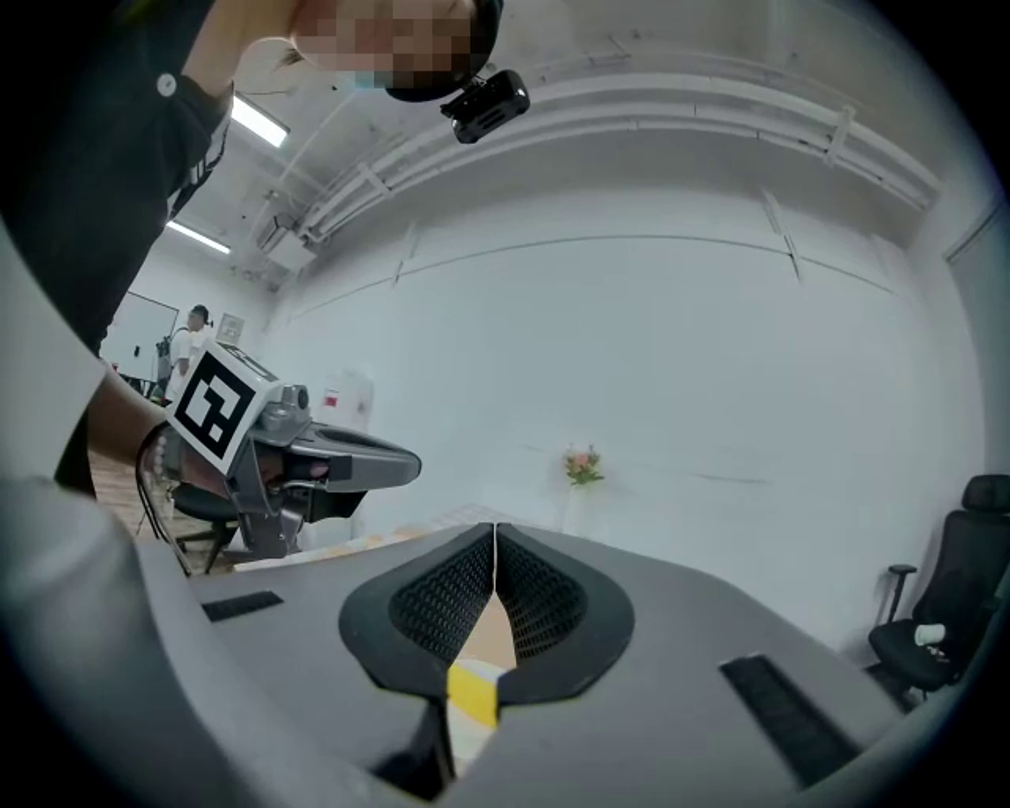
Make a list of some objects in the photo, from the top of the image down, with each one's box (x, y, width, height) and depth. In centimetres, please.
1. flower bouquet: [563, 445, 41, 41], 76.4 cm
2. white vase: [562, 484, 27, 53], 80.1 cm

